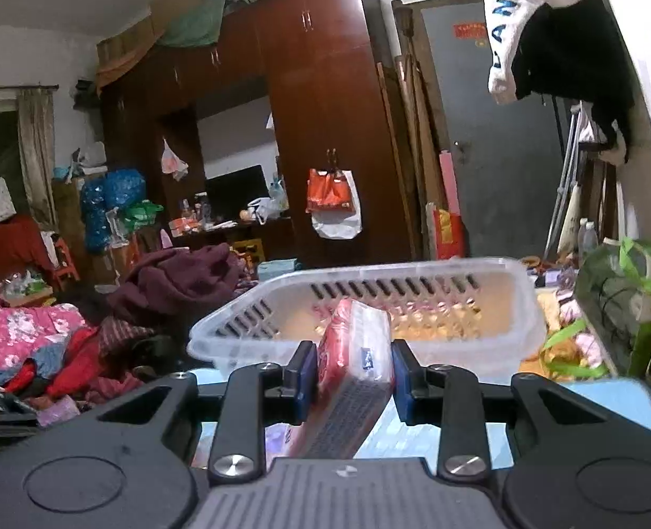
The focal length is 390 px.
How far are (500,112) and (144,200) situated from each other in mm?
2911

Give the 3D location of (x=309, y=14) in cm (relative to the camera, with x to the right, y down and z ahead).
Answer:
(-13.4, -167.6, 226.6)

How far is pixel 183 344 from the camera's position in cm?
106.7

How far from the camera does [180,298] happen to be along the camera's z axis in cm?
104.4

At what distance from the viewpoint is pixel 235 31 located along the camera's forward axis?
2.505 m

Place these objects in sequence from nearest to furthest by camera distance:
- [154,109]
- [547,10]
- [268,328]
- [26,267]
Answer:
[268,328]
[547,10]
[26,267]
[154,109]

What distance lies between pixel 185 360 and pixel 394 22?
2.735 m

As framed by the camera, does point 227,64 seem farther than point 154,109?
No

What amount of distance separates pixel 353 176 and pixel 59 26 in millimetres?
3598

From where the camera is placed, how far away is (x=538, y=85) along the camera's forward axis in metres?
0.979

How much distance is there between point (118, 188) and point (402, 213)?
2.319 metres

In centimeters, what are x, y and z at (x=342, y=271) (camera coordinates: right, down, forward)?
(1.9, 0.8, 45.2)

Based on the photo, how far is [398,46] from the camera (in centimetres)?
258.6

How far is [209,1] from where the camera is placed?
248.4 cm

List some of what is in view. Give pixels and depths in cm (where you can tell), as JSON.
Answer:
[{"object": "clear slotted basket", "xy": [463, 274]}, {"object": "red tissue pack", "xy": [355, 353], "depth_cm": 12.2}]

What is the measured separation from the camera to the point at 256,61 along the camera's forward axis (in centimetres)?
251.4

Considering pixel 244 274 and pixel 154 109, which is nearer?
pixel 244 274

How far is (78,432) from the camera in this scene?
0.059 m
